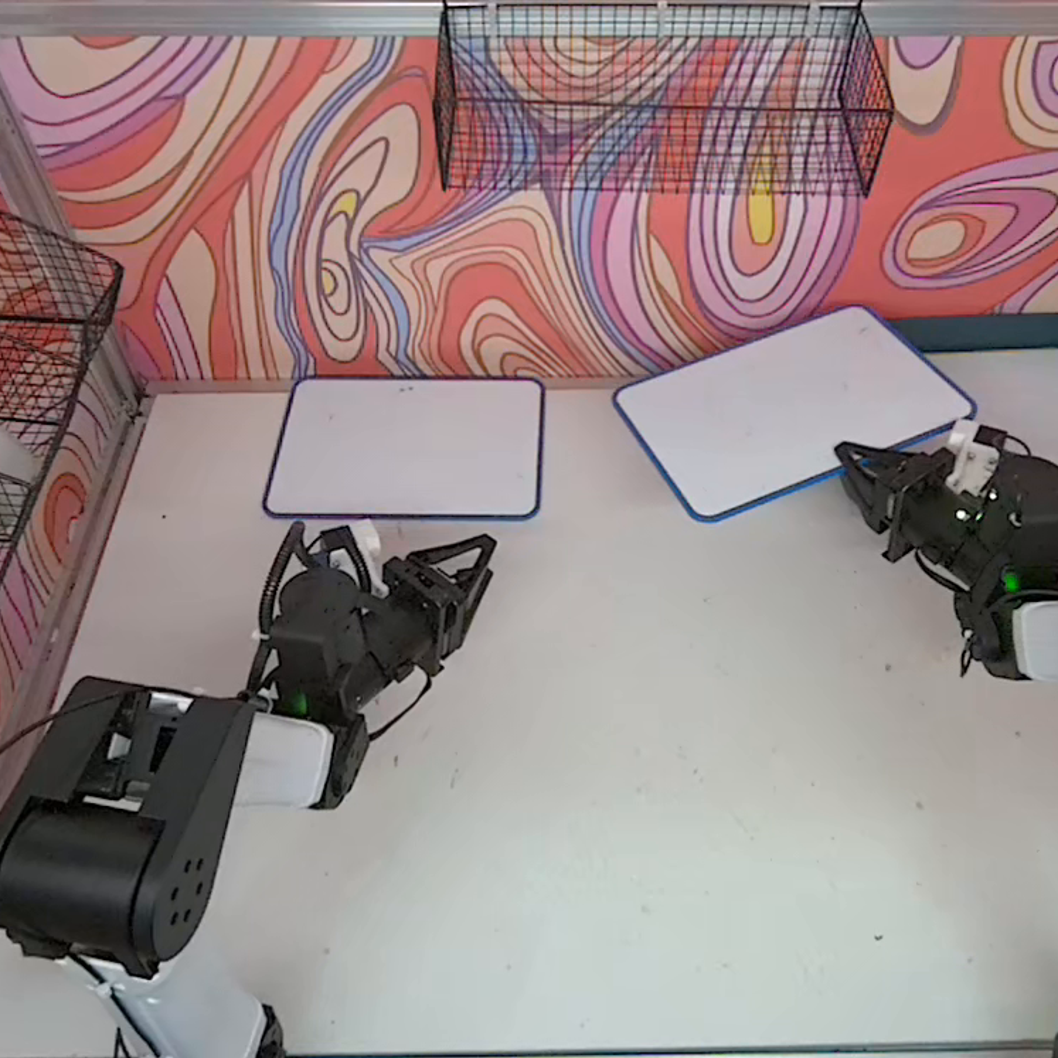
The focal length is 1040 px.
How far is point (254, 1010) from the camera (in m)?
0.66
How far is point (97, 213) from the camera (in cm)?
107.1
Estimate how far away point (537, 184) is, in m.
1.08
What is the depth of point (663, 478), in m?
0.97
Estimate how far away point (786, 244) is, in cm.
113.1
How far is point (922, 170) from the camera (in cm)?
106.5
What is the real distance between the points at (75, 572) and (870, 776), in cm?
83.4
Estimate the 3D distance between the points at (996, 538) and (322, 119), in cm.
72.9
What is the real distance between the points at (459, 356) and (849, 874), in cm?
70.8
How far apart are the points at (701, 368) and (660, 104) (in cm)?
26.2
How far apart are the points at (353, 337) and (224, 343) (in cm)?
15.0
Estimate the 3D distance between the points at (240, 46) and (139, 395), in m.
0.47
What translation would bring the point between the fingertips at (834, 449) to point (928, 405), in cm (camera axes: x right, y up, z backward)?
10.9, 4.6, -6.7
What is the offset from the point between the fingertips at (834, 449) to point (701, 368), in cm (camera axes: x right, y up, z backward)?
-10.9, 8.7, -11.2
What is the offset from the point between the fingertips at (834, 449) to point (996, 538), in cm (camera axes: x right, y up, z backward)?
8.6, -7.4, 15.6
